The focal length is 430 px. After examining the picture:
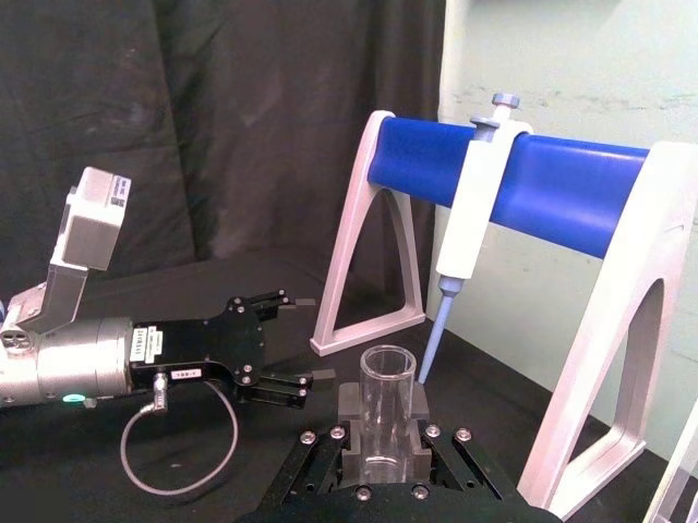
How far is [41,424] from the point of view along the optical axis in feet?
1.315

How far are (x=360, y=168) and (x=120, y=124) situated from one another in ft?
1.250

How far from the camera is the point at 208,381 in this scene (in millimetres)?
342

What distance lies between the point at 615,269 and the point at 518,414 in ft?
0.808

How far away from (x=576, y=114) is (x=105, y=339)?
27.17 inches

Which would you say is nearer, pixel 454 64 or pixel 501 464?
pixel 501 464

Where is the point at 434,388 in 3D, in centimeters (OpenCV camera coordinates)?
(9.5, 14.0, 47.5)

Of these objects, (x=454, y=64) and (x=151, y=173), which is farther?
(x=454, y=64)

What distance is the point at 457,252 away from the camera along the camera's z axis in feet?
1.061

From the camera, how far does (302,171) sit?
0.778 metres

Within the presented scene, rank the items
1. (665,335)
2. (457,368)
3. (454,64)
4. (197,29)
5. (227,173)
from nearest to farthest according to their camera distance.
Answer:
(665,335) < (457,368) < (197,29) < (227,173) < (454,64)

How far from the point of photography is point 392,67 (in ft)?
2.446

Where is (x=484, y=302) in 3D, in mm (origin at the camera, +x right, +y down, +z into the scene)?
(285, 84, 898)

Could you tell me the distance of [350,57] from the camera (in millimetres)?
728

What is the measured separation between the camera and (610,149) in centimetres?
26.9

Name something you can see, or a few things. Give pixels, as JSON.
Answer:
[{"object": "tube", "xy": [384, 393]}]

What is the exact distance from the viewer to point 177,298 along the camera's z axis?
2.096 feet

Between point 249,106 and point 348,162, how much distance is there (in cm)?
20.4
